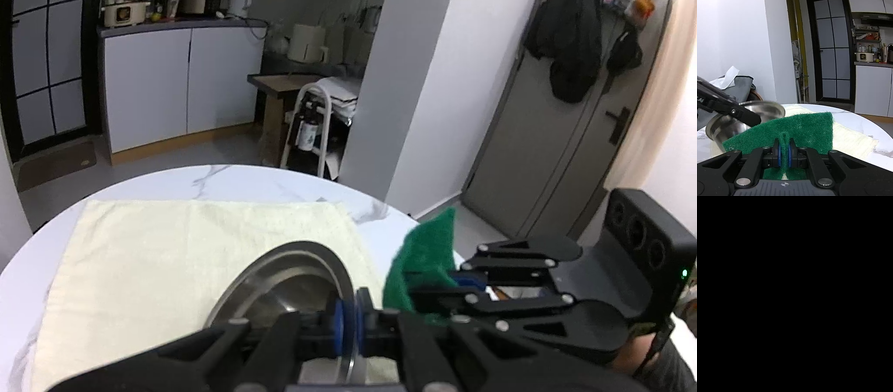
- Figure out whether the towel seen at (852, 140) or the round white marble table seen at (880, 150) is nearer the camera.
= round white marble table
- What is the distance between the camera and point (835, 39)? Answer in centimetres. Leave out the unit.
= 213.9
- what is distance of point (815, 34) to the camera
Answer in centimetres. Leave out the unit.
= 224.5
